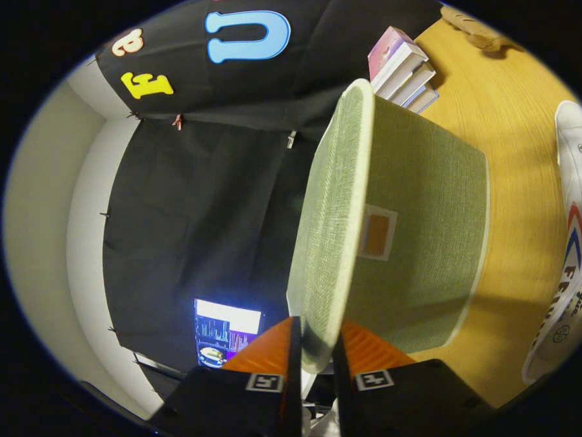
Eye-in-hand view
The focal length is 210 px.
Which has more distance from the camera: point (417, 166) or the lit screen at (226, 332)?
lit screen at (226, 332)
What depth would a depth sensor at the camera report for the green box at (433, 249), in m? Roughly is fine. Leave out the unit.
0.16
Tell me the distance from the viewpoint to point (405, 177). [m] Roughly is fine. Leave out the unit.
0.16
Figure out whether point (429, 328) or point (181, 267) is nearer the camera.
point (429, 328)
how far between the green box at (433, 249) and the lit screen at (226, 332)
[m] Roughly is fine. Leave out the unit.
1.10
